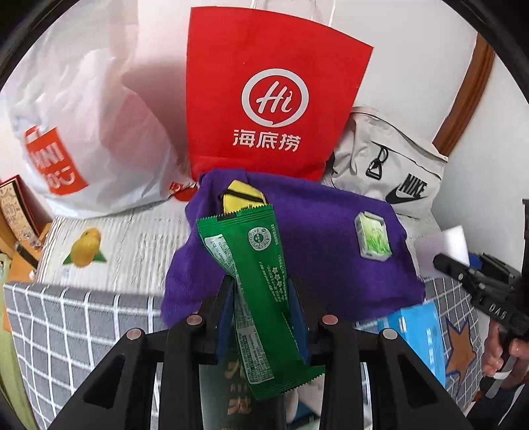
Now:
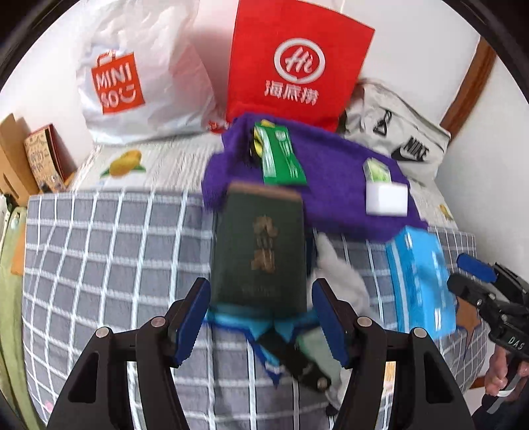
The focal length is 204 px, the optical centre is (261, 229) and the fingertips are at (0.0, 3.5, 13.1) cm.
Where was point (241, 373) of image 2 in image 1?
out of view
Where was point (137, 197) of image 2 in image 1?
[101, 305]
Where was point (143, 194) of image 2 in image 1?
[107, 300]
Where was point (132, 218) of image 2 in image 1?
[102, 330]
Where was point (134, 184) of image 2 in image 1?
[97, 282]
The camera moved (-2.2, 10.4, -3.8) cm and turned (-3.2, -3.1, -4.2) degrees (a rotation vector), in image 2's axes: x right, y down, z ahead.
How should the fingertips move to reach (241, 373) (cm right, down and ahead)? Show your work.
Match in image 1: out of view, so can't triangulate
Estimated depth ≈ 15.9 cm
Right of the camera ≈ -1.9 cm
Down from the camera ≈ 13.7 cm
Offset = (right, down, depth) − fingertips = (-1.9, 13.7, 15.9) − (0.0, 3.5, 13.1) = (-1.9, 10.2, 2.8) cm
Between the fingers? no
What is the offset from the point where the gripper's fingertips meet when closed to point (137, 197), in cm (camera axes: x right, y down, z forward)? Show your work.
Match in image 1: (101, 305)
Lens distortion: too large to triangulate
Estimated depth ≈ 21.5 cm
Right of the camera ≈ -15.3 cm
Down from the camera ≈ -3.9 cm
Offset = (right, down, depth) − fingertips = (-15.3, -3.9, 21.5) − (0.0, 3.5, 13.1) = (-15.3, -7.4, 8.4) cm
Between the fingers? no
